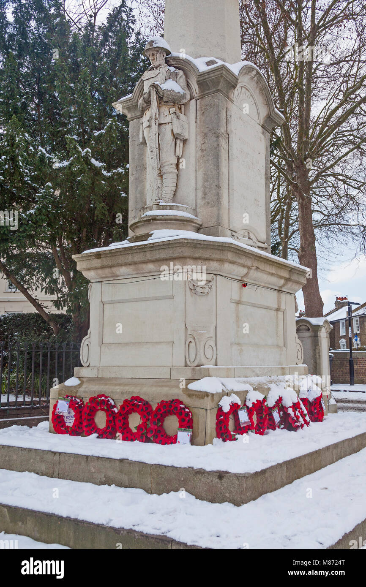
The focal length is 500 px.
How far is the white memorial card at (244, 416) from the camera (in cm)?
527.0
